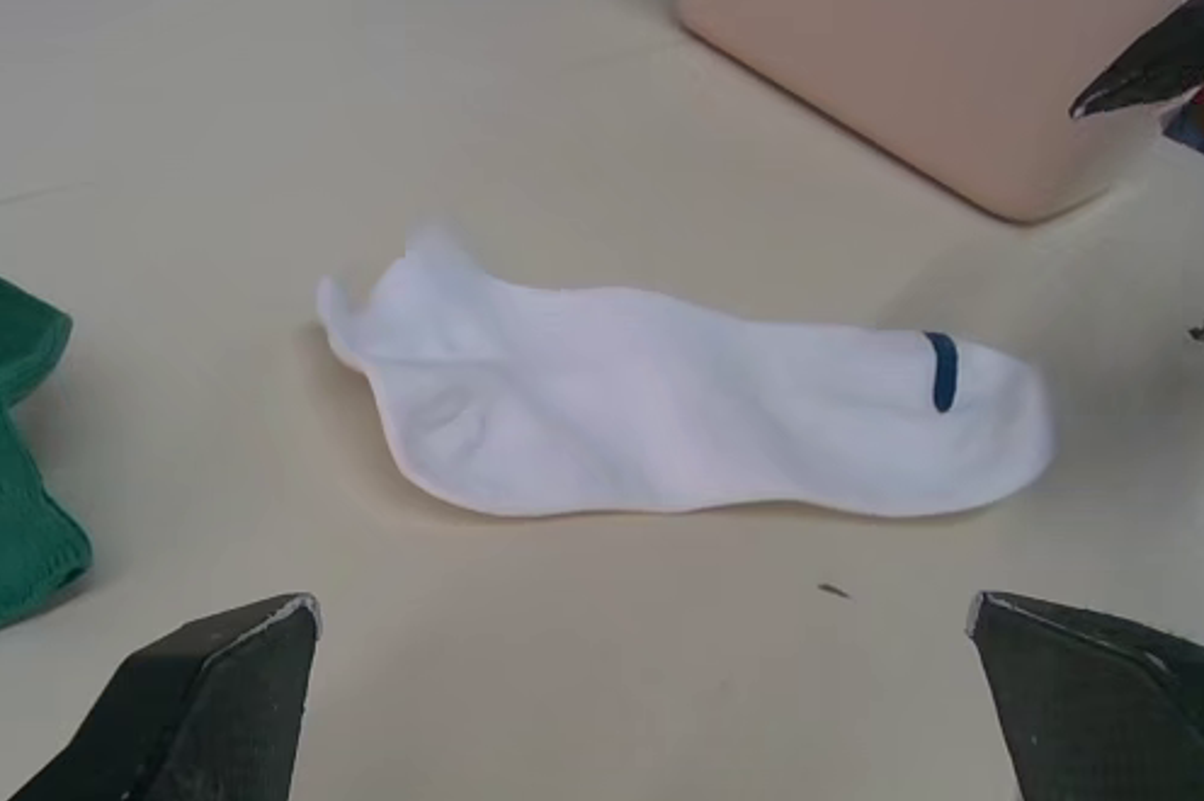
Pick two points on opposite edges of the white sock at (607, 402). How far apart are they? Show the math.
Physical span ≈ 19.5 cm
Opposite edges: (334, 345), (1019, 488)
Span in the image = sqrt((1019 - 334)^2 + (488 - 345)^2) = 700 px
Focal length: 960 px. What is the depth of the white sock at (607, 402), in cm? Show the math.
Distance from the camera = focal length * physical span / span in the image = 960 * 19.5 / 700 = 26.7 cm
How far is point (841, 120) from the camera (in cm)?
43.7
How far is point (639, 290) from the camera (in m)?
0.30
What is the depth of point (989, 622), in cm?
9.8
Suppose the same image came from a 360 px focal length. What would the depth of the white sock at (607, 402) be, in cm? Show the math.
Distance from the camera = focal length * physical span / span in the image = 360 * 19.5 / 700 = 10.0 cm
